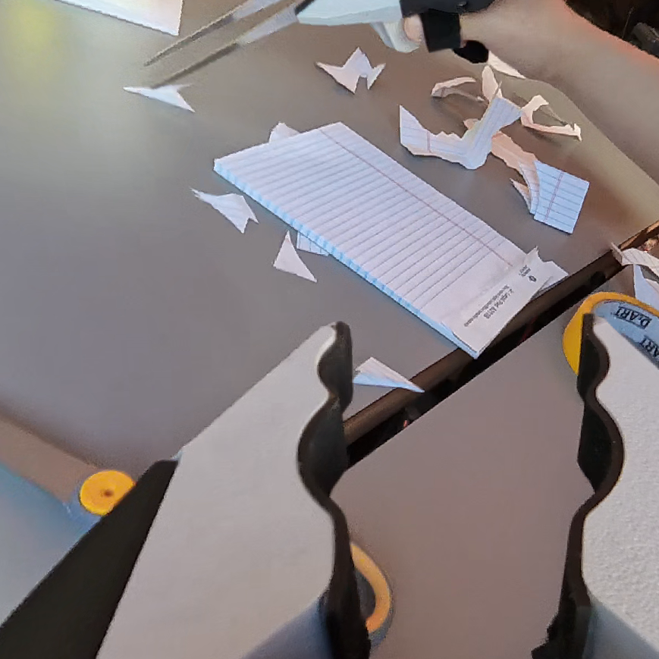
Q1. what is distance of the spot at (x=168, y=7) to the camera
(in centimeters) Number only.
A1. 56.0

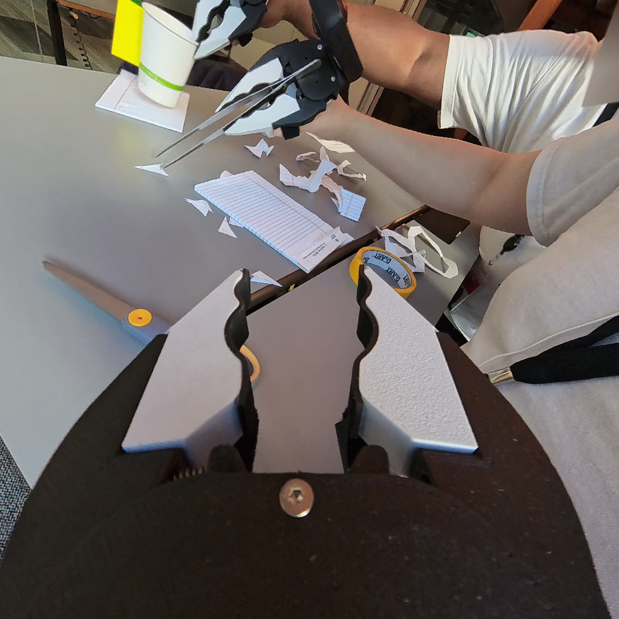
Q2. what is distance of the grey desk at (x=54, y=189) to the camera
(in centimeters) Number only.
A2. 29.9

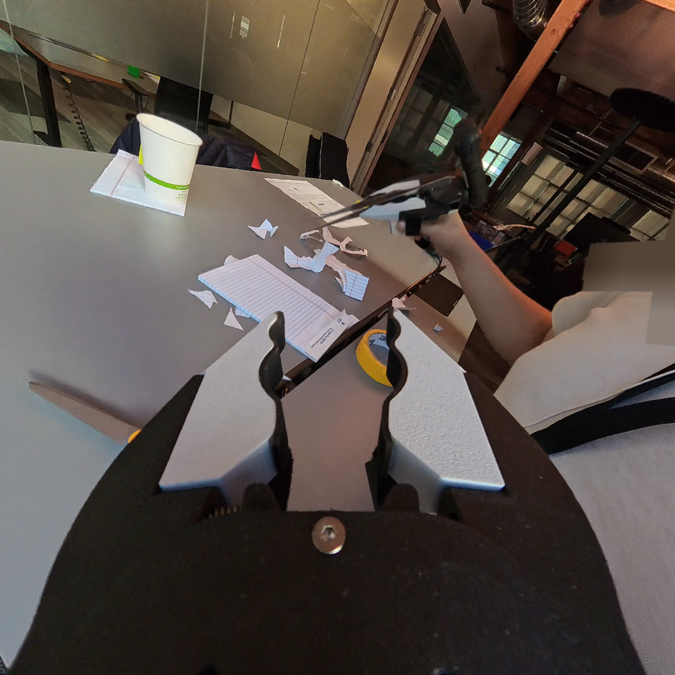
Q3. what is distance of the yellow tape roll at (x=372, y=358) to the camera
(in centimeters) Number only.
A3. 38.9

